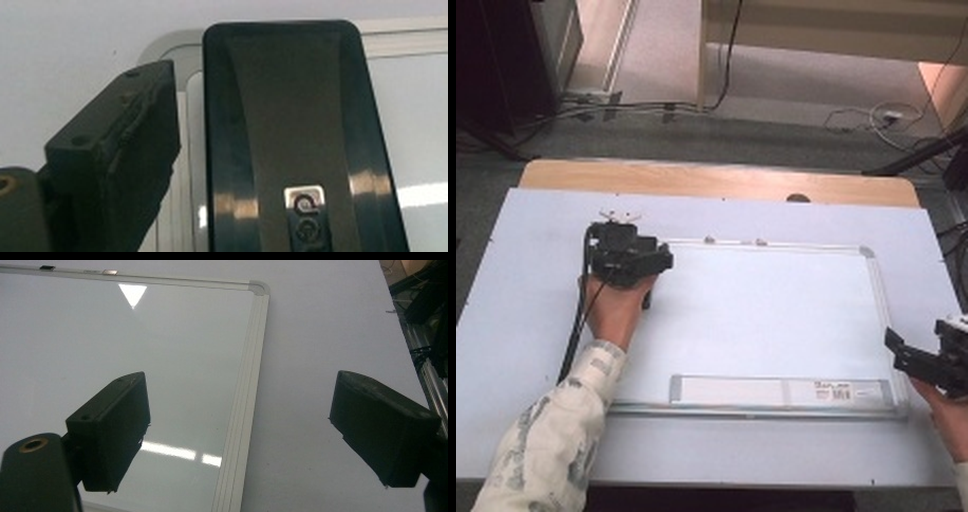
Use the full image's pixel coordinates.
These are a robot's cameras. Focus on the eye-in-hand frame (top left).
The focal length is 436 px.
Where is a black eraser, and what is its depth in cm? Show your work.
Pixel: (301, 170)
Edge pixels: (208, 175), (388, 169)
Size in the image = √((388 - 208)² + (175 - 169)²) = 180 px
True size ≈ 4.7 cm
Distance from the camera = focal length · true size / size in the image = 436 · 4.7 / 180 = 11.4 cm
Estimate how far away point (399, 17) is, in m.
0.192
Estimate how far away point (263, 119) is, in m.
0.120
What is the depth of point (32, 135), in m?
0.149
